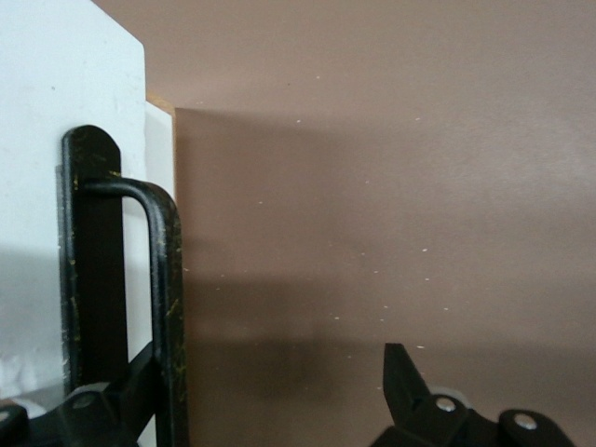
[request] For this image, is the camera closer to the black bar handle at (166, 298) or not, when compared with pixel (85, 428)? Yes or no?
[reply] no
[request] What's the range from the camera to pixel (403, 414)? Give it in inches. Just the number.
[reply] 4.7
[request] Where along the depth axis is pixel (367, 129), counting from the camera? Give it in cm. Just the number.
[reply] 27.2
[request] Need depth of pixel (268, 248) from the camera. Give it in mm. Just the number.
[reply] 286
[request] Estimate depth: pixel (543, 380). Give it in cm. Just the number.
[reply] 24.5
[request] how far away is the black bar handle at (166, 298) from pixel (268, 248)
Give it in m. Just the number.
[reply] 0.161
